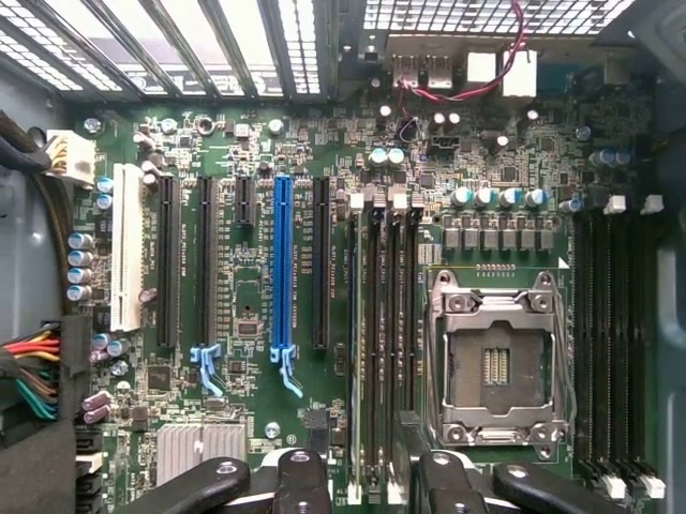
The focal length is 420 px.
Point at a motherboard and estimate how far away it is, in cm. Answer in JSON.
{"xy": [298, 277], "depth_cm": 23.1}
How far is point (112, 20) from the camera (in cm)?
15.8
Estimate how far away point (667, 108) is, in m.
0.228
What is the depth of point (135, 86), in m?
0.214
